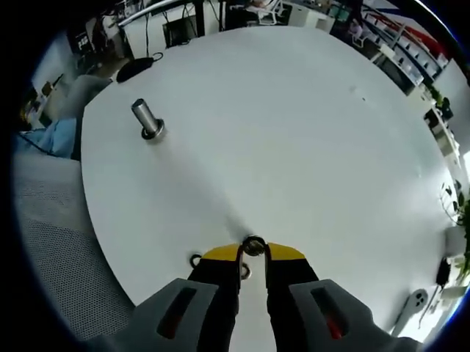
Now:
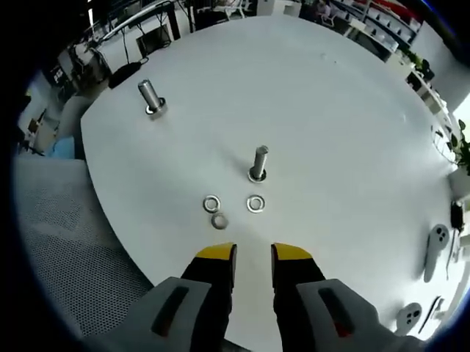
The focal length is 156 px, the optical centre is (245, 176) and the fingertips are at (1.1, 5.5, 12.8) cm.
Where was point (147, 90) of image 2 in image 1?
[143, 112]
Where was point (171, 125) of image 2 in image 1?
[167, 153]
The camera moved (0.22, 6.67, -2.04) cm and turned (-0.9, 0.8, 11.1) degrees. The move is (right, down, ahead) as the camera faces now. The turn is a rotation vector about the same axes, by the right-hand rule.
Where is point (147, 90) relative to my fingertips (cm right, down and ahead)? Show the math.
Same point in image 1: (143, 112)
Lens distortion: too large to triangulate
Depth ≈ 15.7 cm
Right of the camera ≈ -13.4 cm
Down from the camera ≈ -11.7 cm
From the fingertips = (right, down, depth) - fingertips = (-13.4, -11.7, 15.7) - (1.1, 5.5, 12.8) = (-14.5, -17.2, 2.9) cm
Would closing now pinch that exact spot? no
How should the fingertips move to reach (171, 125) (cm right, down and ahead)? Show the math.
Same point in image 1: (167, 153)
Lens distortion: too large to triangulate
Depth ≈ 19.8 cm
Right of the camera ≈ -10.8 cm
Down from the camera ≈ -7.4 cm
From the fingertips = (right, down, depth) - fingertips = (-10.8, -7.4, 19.8) - (1.1, 5.5, 12.8) = (-11.9, -12.9, 7.0) cm
Would closing now pinch that exact spot? no
